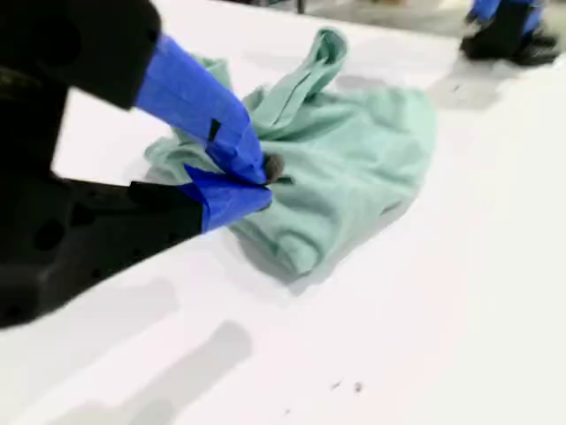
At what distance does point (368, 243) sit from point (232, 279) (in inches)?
2.33

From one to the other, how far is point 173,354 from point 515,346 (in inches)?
4.35

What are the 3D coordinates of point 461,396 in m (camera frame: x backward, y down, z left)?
(-0.114, 0.062, -0.046)

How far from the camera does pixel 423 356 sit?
124 millimetres

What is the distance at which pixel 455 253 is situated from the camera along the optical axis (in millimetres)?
159

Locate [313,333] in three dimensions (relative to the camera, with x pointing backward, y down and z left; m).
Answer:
(-0.129, 0.048, -0.004)

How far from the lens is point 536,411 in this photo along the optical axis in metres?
0.111

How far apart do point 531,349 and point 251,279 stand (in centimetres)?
9.8

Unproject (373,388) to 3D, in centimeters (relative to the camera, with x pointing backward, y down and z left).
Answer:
(-11.6, 6.1, -2.1)

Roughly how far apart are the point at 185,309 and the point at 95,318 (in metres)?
0.029

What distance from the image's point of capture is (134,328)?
0.130 metres

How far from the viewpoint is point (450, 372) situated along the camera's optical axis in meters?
0.120

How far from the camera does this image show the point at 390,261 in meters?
0.155

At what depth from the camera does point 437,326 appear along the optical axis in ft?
0.435

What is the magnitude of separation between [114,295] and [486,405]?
0.127 m

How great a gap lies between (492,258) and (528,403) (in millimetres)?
60

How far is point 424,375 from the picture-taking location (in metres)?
0.119

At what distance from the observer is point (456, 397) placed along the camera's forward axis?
114mm
